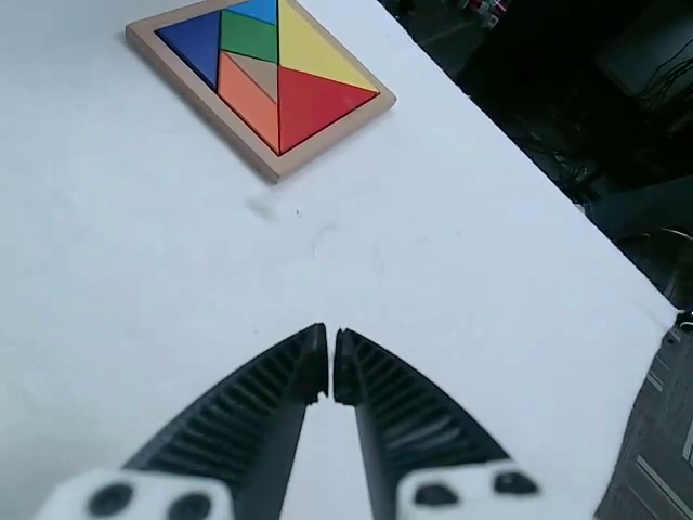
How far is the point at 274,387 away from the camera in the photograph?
0.345 ft

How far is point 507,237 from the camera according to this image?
335 millimetres

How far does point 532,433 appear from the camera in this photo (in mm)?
266

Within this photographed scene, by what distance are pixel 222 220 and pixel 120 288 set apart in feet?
0.196

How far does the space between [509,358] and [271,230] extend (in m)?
0.155

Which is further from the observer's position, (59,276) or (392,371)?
(59,276)

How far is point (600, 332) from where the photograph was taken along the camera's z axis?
1.082ft

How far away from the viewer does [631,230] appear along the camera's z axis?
166.0 cm

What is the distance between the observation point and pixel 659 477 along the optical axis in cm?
141.2

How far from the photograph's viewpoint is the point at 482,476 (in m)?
0.080

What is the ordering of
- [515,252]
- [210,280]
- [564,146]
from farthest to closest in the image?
[564,146], [515,252], [210,280]

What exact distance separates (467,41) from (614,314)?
1.787 m

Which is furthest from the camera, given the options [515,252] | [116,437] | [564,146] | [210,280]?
[564,146]

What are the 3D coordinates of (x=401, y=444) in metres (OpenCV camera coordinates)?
(0.008, 0.034, 0.089)

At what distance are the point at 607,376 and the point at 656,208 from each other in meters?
1.505

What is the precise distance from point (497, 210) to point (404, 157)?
3.01 inches

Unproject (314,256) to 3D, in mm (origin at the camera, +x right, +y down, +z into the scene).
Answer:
(-24, -2, 262)

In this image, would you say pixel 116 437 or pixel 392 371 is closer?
pixel 392 371

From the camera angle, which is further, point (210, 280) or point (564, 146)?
point (564, 146)

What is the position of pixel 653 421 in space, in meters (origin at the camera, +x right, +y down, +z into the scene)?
(0.900, 0.494, 1.496)

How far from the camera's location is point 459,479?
7.9 centimetres

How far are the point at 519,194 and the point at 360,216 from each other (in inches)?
5.55

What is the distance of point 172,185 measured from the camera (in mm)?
246
